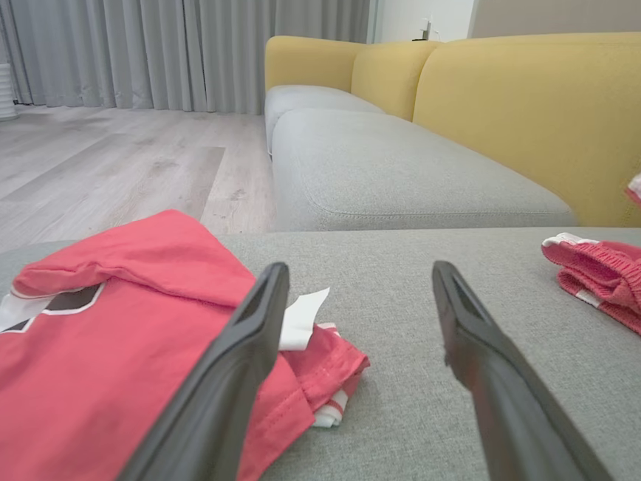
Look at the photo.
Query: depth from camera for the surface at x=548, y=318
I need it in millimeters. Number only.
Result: 259
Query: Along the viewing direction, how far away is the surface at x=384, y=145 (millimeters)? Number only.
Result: 878
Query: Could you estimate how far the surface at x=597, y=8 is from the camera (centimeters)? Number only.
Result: 97.3
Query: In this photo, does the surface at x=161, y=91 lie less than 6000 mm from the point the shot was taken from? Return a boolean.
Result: True
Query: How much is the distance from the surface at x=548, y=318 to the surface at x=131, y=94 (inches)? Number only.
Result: 146.6
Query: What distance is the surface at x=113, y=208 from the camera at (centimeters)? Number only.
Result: 136.2
